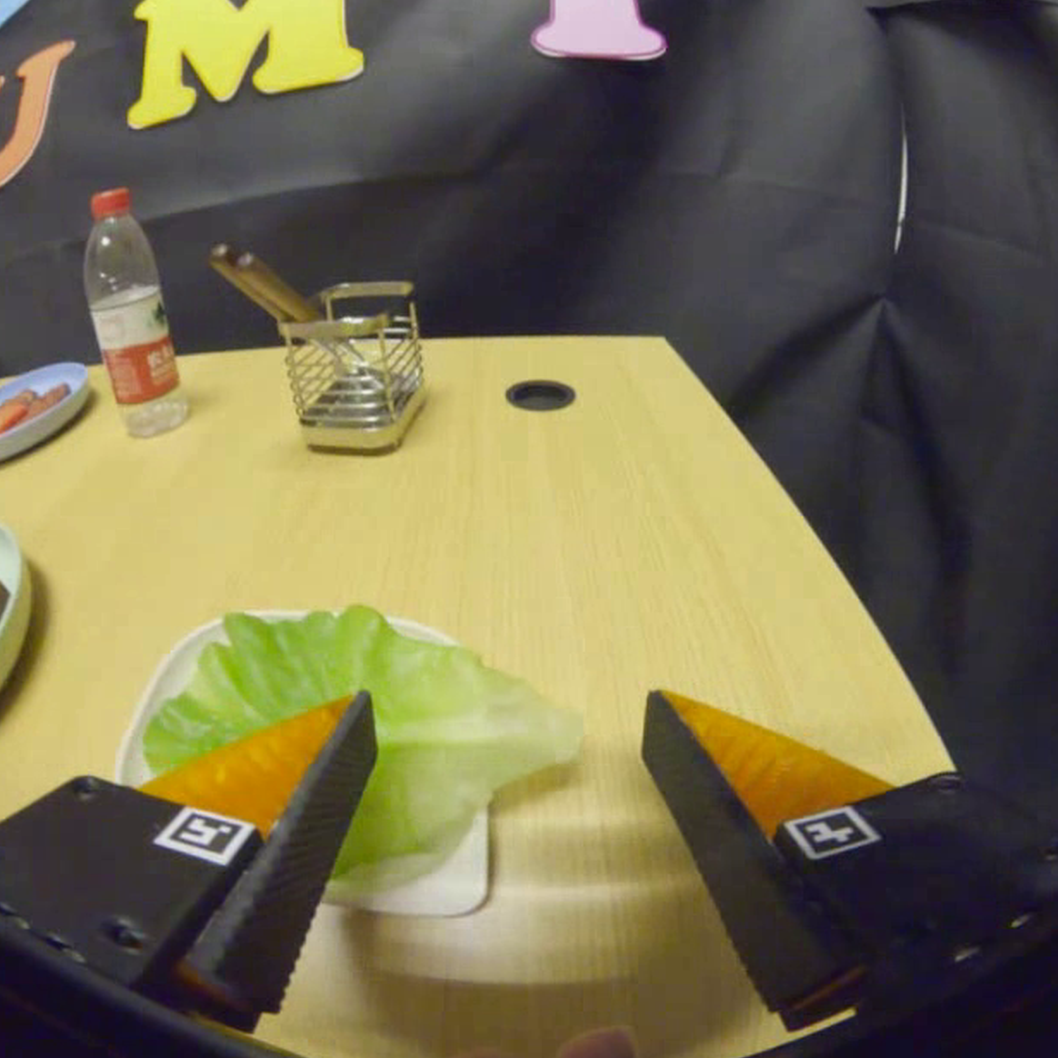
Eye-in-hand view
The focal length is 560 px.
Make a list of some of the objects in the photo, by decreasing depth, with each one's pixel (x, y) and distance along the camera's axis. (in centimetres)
1. metal wire basket: [355, 372]; 36.8 cm
2. plastic water bottle: [124, 298]; 33.0 cm
3. green lettuce leaf: [453, 730]; 16.0 cm

